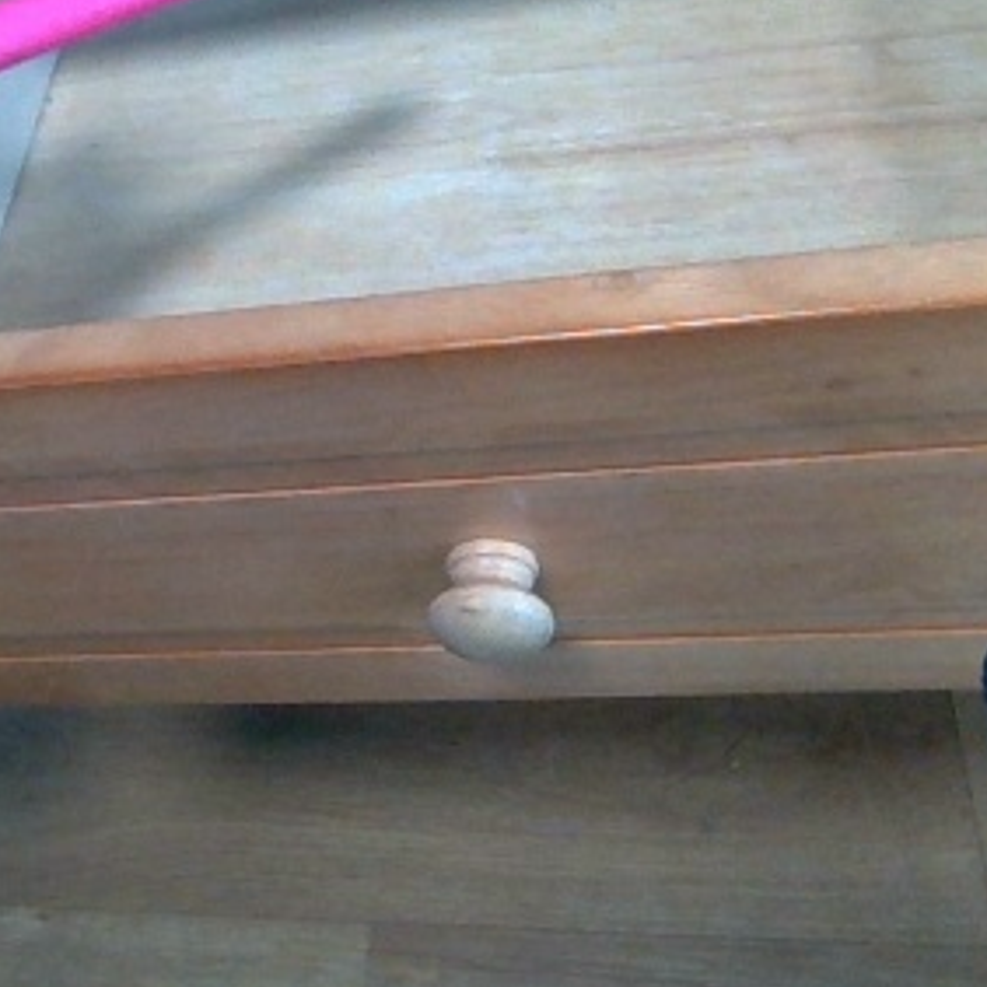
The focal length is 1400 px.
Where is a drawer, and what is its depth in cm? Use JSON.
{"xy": [803, 173], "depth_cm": 36.3}
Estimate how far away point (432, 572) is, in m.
0.29
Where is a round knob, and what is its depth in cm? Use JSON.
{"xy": [491, 617], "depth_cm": 26.7}
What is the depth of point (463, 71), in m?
0.42
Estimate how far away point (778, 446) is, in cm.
23.9
